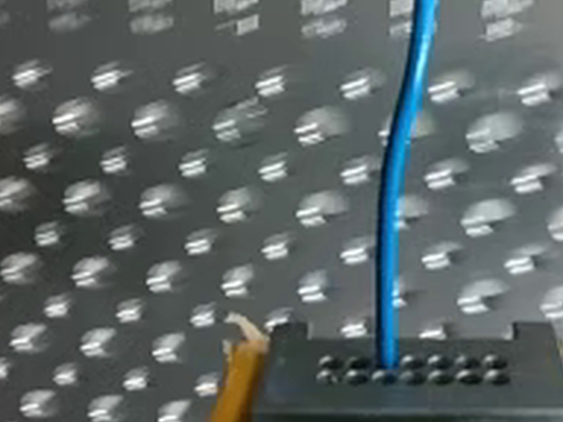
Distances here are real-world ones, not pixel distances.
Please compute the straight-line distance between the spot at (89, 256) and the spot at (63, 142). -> 0.030m
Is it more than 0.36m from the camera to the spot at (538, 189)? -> no
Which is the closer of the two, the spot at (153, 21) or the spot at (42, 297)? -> the spot at (153, 21)
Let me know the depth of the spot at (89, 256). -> 0.233m
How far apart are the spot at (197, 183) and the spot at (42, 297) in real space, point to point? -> 0.056m
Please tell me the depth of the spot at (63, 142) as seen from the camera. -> 0.224m
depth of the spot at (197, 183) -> 0.218m
